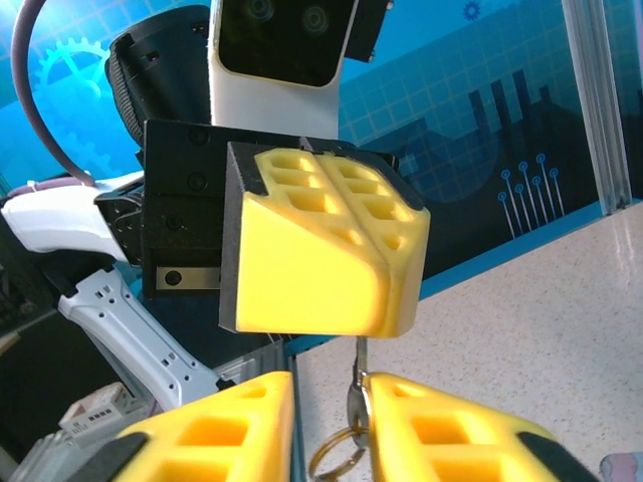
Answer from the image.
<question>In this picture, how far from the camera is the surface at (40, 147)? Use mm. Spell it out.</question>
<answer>six hundred fifty millimetres</answer>
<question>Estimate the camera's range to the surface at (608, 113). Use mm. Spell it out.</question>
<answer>seven hundred sixteen millimetres</answer>
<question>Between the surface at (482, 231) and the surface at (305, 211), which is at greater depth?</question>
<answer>the surface at (482, 231)</answer>
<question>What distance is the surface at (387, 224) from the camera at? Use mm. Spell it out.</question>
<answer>ninety-five millimetres</answer>
